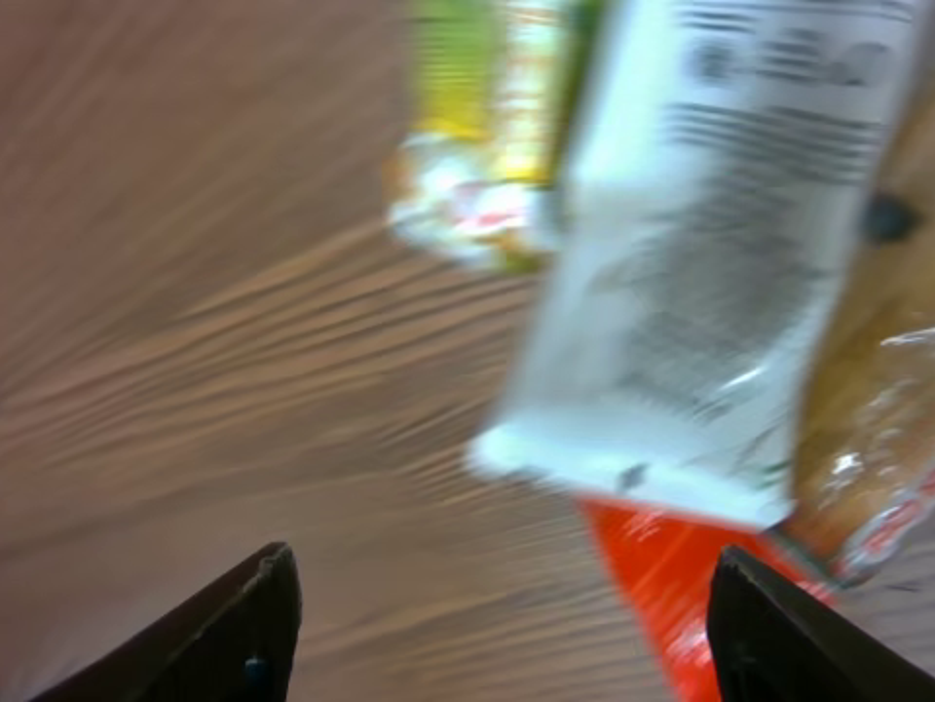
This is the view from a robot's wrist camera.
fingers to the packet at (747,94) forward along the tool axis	4.5 cm
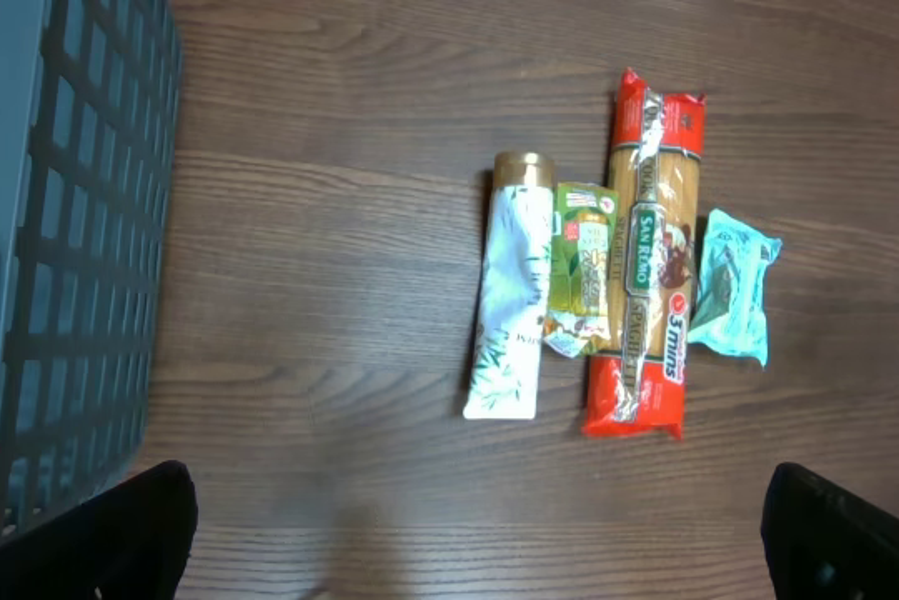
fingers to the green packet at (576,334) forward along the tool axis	30.2 cm
